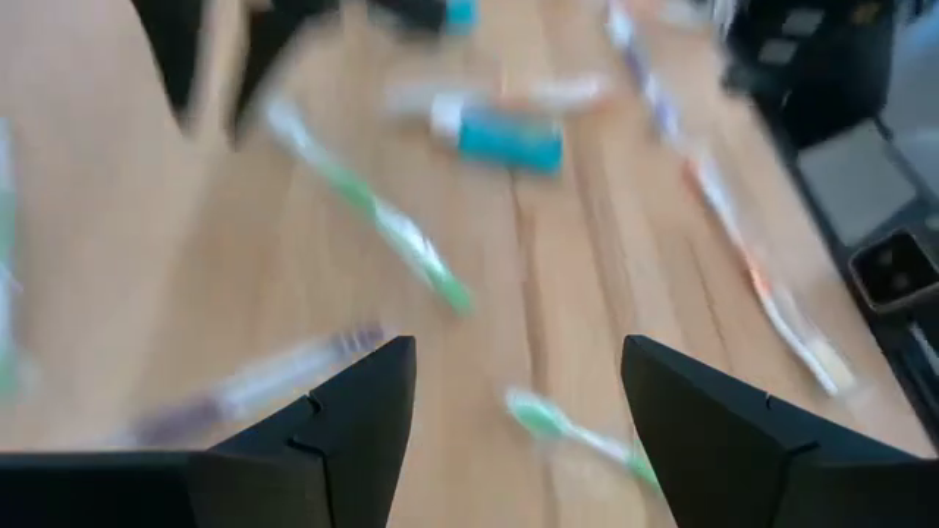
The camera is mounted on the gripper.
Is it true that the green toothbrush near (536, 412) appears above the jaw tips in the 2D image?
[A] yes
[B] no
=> [B]
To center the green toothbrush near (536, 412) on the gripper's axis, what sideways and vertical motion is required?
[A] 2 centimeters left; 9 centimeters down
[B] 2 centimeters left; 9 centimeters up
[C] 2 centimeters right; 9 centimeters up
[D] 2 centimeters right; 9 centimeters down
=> [D]
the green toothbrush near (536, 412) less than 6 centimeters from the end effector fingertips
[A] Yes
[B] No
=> [B]
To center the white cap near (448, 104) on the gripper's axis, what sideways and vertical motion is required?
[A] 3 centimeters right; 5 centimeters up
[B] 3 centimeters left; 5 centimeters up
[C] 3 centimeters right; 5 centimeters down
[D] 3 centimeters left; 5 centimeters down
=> [B]
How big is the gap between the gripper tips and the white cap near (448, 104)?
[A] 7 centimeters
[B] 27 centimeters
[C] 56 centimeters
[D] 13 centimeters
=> [B]
